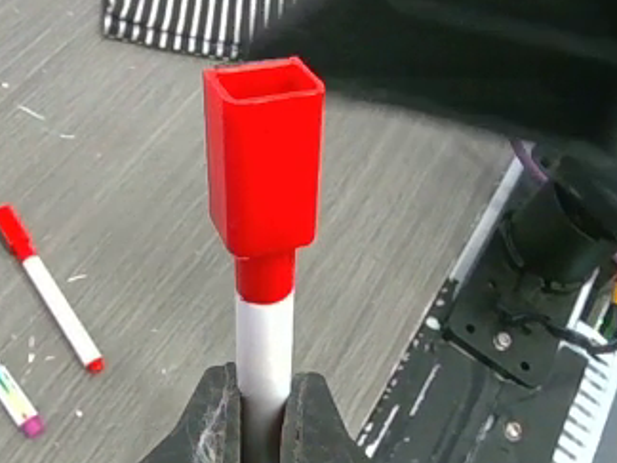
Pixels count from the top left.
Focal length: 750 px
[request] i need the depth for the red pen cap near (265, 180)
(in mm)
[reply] The camera is 96 mm from the red pen cap near (265, 180).
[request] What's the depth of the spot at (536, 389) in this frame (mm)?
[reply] It's about 454 mm away.
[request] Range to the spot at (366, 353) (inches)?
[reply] It's roughly 17 in from the lens.
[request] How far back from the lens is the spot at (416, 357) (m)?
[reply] Looks like 0.44 m.
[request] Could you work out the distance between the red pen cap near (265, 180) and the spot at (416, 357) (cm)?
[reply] Somewhere around 36 cm.
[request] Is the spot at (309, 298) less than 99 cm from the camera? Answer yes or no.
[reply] yes
